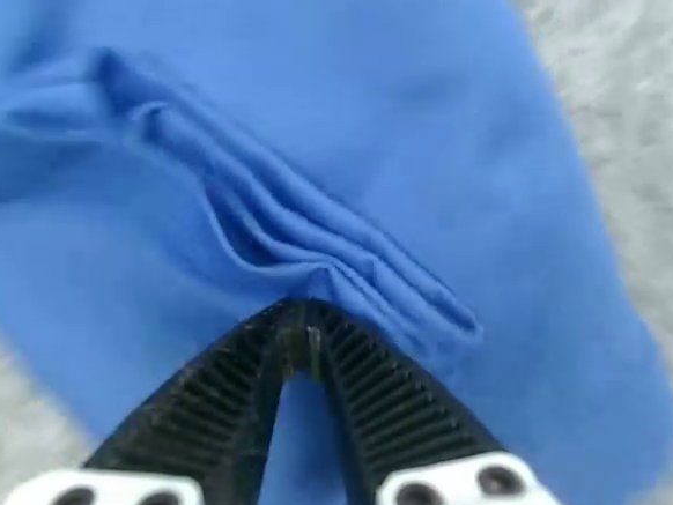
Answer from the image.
Give the depth of the point at (631, 58) relative to the camera. Answer in inches. Just the number. Answer: 4.3
Tell me how far into the scene the point at (158, 118) sits, measured from the camera. Answer in inches. Just the number. Answer: 4.2
What's the distance from my viewpoint to the point at (52, 213), in inches? Just the number. Answer: 4.5
What distance separates the point at (450, 442) from the camera, in inches? Just the number. Answer: 3.4
Tell me how far into the scene the point at (168, 160) sits, measured from the camera. Answer in inches. Just the number. Answer: 4.3
The point at (61, 180) — depth, in inches? Just the number. Answer: 4.4
Depth reading at the point at (394, 124), in inches? Just the number. Answer: 4.3
